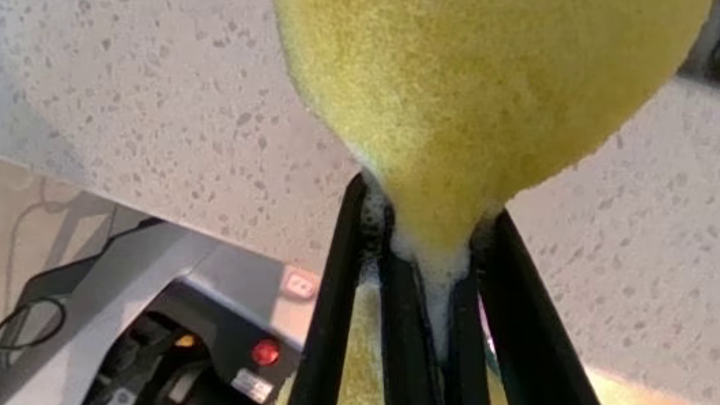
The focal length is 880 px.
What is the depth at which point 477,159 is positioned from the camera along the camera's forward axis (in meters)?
0.113

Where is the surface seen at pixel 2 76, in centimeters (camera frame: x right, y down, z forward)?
(-13.5, -4.7, 32.9)

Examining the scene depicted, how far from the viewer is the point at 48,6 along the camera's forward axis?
323 mm

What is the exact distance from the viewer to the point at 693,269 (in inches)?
11.20

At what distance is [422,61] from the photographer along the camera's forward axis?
0.110 meters

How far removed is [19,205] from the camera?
4.328 ft

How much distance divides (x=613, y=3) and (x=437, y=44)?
2.6 cm

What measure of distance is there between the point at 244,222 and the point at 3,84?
0.353ft

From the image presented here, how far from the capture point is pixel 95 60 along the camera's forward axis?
320 millimetres

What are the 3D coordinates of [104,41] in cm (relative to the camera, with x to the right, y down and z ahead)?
(-9.3, -5.9, 31.9)

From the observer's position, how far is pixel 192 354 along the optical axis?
1.024 meters

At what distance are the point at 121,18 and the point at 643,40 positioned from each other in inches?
9.34

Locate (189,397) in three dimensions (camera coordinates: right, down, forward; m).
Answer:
(-0.201, 0.231, 1.024)

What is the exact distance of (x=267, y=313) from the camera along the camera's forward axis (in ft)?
3.278

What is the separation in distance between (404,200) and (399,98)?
0.013 meters

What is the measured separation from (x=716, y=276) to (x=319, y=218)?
132 mm

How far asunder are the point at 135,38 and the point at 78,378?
813 millimetres

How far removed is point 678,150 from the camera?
0.928 feet
